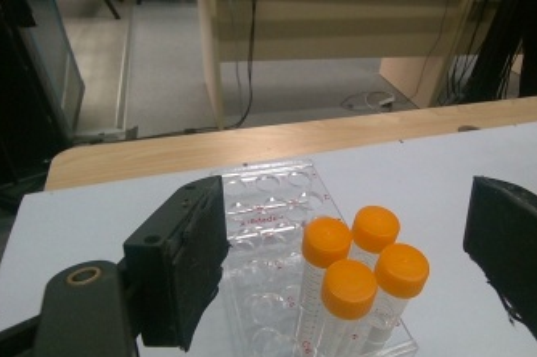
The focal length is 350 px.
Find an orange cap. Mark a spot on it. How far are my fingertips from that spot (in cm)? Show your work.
Where the fingertips would meet: pixel (341, 199), depth ≈ 11.2 cm
Orange cap: pixel (349, 283), depth ≈ 13.2 cm
Forward = object depth - fingertip depth = 13.2 - 11.2 = 2.0 cm
Right of the fingertips ≈ 0.5 cm
Down from the fingertips ≈ 3.2 cm
Straight-line distance = √(forward² + right² + down²) = √(2.0² + 0.5² + 3.2²) = 3.8 cm
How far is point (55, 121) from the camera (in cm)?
122.1
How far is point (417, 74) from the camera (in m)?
1.919
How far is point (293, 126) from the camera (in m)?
0.485
